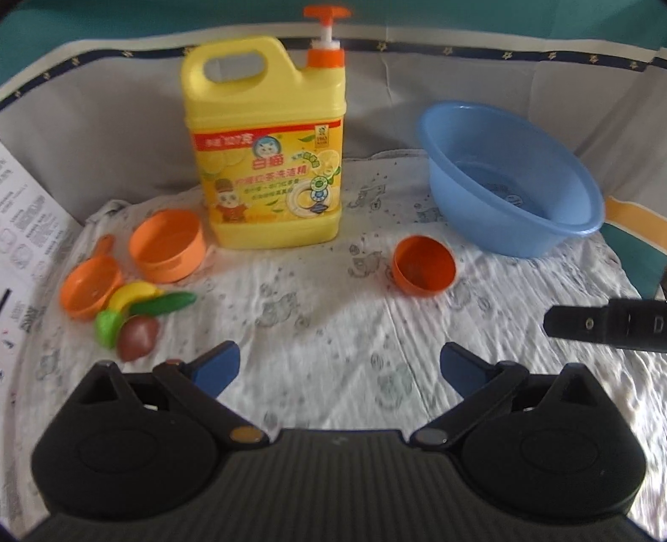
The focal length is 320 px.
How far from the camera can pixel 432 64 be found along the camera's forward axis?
1.172 feet

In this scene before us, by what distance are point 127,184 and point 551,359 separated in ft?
2.050

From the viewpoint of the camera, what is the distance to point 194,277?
31.7cm

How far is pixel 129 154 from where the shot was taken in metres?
0.385

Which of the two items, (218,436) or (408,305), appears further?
(408,305)

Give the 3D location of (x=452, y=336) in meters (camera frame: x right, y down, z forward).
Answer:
(0.113, 0.062, 0.280)

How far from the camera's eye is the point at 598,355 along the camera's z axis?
9.79 inches

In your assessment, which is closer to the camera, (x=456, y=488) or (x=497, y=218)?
(x=456, y=488)

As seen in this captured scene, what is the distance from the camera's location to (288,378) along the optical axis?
251 millimetres

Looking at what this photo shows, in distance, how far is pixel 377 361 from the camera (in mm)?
264

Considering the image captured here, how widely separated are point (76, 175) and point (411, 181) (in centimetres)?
55.3

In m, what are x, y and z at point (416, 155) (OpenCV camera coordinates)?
(0.122, -0.169, 0.430)

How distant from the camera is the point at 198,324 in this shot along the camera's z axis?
281mm

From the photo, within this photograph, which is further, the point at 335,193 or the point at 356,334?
the point at 335,193

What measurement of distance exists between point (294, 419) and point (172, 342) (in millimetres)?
137

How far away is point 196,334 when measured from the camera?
0.901ft

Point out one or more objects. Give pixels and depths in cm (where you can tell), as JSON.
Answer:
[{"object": "blue plastic basin", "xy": [511, 178], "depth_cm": 44.6}, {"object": "printed sheet", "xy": [23, 225]}, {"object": "tall yellow dish-soap jug", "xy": [266, 144], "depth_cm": 26.0}, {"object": "small orange pan", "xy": [88, 288], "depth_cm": 29.9}, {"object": "small dark-orange bowl", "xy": [424, 267], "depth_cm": 31.7}, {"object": "white patterned cloth", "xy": [327, 318], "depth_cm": 29.1}]

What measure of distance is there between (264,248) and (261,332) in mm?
107
